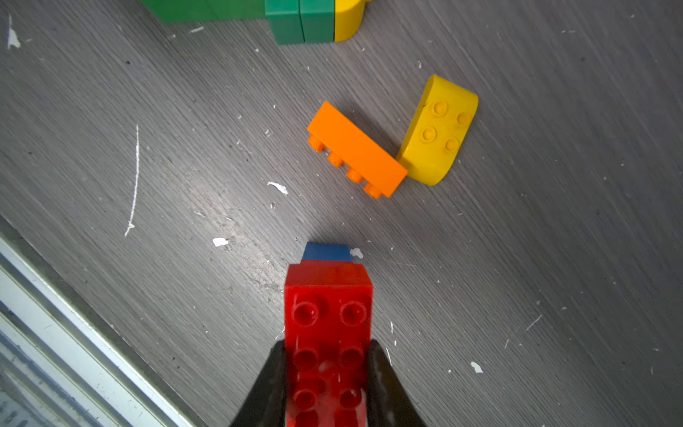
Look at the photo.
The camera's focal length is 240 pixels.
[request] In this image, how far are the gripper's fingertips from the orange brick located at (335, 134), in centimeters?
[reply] 10.4
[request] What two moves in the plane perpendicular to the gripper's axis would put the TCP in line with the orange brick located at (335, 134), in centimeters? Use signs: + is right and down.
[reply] 0.2, -6.5
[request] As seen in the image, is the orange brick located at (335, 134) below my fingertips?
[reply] no
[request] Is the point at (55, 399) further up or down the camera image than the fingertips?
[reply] down
